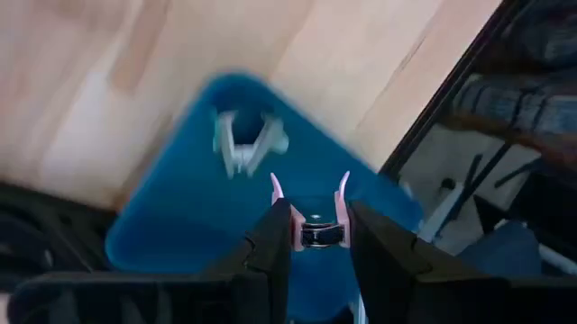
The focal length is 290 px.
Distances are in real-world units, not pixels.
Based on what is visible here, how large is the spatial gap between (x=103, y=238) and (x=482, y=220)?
5.690ft

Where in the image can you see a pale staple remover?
(243, 158)

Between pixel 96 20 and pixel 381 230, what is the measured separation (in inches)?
7.33

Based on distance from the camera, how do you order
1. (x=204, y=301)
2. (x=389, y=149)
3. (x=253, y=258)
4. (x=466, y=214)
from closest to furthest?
(x=204, y=301) → (x=253, y=258) → (x=389, y=149) → (x=466, y=214)

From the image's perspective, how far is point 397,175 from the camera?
0.954 ft

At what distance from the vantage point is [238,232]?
9.99 inches

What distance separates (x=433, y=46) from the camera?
0.803ft

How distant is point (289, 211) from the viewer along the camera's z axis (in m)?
0.091

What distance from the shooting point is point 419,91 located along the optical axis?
0.261 meters

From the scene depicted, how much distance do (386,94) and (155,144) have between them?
0.189 m

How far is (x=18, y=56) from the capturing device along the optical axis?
15.8cm

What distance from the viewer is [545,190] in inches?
53.46

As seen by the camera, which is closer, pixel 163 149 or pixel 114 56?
pixel 114 56

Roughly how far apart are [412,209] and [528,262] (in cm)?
100.6

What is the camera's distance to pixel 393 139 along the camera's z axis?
0.909ft

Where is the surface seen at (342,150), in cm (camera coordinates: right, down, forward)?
(4.3, -1.2, 24.4)

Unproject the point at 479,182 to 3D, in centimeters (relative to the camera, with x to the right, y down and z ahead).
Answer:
(94.9, 8.9, 145.8)

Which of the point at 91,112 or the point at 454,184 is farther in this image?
the point at 454,184

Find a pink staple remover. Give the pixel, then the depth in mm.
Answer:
[319, 231], 94 mm
